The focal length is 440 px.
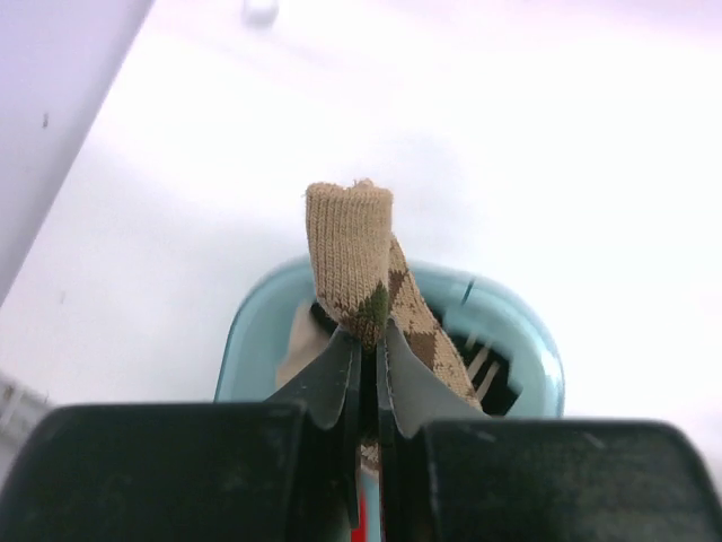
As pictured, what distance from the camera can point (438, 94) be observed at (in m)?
0.432

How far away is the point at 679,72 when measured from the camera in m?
0.402

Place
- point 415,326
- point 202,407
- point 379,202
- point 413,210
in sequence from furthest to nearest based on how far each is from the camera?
point 413,210 > point 415,326 > point 379,202 > point 202,407

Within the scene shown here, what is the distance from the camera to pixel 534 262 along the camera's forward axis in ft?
1.317

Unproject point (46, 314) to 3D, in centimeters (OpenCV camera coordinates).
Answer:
(-34.4, 4.6, 46.9)

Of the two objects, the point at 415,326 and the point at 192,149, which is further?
the point at 192,149

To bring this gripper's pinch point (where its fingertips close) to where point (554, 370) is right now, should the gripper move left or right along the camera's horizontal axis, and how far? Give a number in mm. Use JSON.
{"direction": "right", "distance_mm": 133}

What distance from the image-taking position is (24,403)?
473 millimetres

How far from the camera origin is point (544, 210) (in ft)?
1.330

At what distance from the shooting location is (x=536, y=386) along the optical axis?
32.0 cm

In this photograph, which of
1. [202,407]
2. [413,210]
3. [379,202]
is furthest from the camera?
[413,210]

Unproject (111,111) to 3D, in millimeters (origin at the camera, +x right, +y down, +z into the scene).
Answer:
(-285, -179, 486)

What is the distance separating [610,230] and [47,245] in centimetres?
57.6

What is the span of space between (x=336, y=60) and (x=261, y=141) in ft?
0.375

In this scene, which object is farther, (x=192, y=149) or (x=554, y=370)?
(x=192, y=149)

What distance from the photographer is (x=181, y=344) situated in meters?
0.442

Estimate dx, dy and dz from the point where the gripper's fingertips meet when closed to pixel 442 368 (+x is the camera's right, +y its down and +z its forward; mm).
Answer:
(27, 16, 12)

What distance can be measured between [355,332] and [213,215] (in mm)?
373

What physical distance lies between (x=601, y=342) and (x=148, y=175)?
0.479 m

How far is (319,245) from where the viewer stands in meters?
0.116

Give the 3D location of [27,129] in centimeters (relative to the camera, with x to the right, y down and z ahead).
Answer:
(-33.5, -14.0, 43.0)

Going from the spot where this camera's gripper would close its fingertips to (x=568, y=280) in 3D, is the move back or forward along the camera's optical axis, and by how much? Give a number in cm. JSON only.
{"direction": "forward", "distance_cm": 24.6}

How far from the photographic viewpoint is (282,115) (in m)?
0.454

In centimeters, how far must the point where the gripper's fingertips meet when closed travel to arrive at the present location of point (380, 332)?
2.5

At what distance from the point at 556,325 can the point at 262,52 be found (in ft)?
1.327

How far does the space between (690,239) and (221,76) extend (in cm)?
48.5
